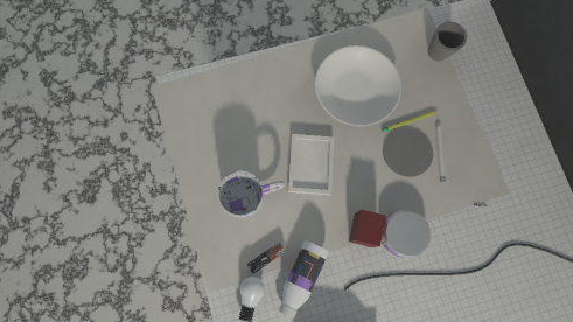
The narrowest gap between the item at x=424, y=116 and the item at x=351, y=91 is 2.4 centimetres.
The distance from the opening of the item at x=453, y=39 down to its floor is 6.0 centimetres.
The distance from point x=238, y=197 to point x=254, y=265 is 12.8 centimetres.
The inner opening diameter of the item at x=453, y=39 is 5.0 centimetres.
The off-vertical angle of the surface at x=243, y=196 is 90°.
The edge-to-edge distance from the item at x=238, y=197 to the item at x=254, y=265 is 6.7 centimetres.
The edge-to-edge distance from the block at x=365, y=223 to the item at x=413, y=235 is 0.7 centimetres.
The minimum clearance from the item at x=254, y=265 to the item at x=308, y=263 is 2.4 centimetres.
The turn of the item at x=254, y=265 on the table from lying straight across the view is 35°.
